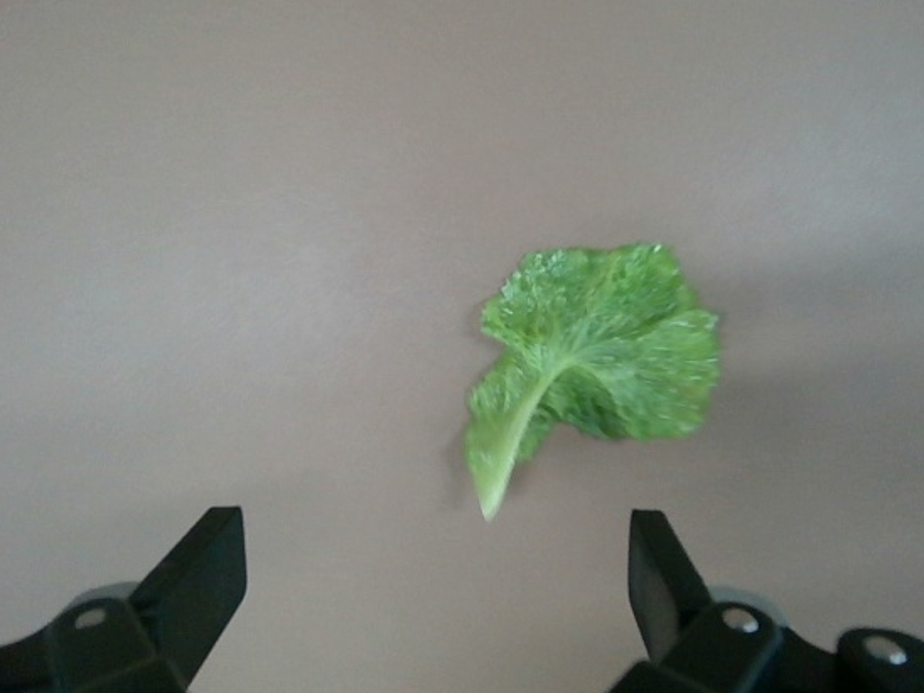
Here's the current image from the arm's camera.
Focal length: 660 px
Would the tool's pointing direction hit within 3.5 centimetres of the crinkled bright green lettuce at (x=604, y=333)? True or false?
false
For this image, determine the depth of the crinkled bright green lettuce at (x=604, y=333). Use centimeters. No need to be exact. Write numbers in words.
thirty-six centimetres
